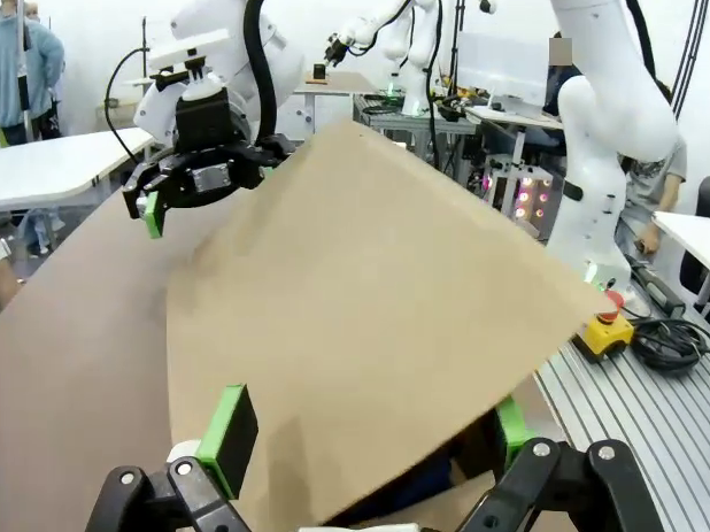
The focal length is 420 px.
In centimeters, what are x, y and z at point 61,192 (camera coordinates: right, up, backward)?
(-59.2, 14.9, -68.6)

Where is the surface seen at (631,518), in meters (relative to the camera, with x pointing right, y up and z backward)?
(0.061, -0.055, -0.065)

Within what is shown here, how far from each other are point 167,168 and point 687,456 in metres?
0.714

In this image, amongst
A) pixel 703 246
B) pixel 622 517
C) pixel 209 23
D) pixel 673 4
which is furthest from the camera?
pixel 673 4

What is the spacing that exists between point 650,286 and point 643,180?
1.438 metres

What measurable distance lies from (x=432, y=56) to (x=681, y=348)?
73.11 inches

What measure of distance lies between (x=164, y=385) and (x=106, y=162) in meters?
0.754

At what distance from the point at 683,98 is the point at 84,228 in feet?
9.755

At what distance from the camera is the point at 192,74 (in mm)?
347

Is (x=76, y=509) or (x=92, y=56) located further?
(x=92, y=56)

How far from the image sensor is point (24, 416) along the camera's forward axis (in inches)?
10.33

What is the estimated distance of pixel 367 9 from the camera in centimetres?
331.0

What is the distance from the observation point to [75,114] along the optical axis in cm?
340.9

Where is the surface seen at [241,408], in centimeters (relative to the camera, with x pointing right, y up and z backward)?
(-3.8, -4.8, -13.2)

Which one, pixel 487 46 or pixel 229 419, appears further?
pixel 487 46

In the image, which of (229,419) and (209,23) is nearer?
(229,419)

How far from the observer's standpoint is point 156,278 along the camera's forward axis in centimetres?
46.0

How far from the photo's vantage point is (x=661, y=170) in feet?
5.432

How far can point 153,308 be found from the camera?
0.412 meters

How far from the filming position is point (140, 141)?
0.977 m

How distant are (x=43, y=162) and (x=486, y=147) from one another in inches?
90.03

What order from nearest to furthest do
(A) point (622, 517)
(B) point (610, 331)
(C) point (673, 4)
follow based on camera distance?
(A) point (622, 517) → (B) point (610, 331) → (C) point (673, 4)

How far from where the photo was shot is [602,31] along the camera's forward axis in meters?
0.412
